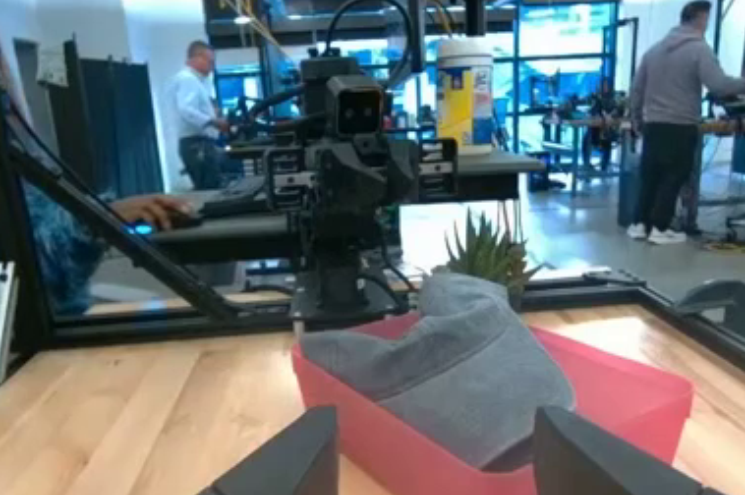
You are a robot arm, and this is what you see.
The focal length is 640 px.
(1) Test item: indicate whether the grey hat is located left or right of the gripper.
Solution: right
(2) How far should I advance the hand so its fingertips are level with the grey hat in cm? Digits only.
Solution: 29.0
